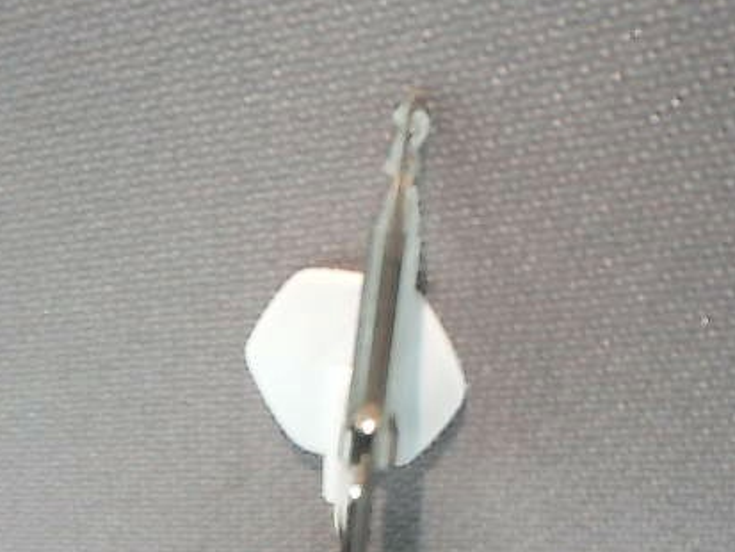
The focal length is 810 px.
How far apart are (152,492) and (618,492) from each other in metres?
0.077

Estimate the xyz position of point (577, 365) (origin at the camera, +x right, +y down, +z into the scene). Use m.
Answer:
(0.028, 0.012, 0.107)

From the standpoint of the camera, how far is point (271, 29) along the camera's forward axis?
10.4 centimetres

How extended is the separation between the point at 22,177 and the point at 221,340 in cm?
3.7

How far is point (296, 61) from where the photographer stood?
0.104 meters

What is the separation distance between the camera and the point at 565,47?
94mm

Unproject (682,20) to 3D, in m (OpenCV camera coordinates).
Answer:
(0.035, -0.028, 0.089)

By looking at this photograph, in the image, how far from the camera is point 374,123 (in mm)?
104

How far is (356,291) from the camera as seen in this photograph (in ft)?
0.365

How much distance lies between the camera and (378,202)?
10.8 cm

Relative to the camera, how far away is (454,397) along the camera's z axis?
4.46 inches

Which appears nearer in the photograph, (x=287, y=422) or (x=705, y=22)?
(x=705, y=22)

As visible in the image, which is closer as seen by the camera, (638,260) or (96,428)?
(638,260)

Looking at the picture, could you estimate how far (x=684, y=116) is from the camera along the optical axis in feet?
0.302

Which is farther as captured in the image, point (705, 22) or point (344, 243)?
point (344, 243)

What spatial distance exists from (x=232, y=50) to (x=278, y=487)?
0.221 feet

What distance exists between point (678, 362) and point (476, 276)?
29mm
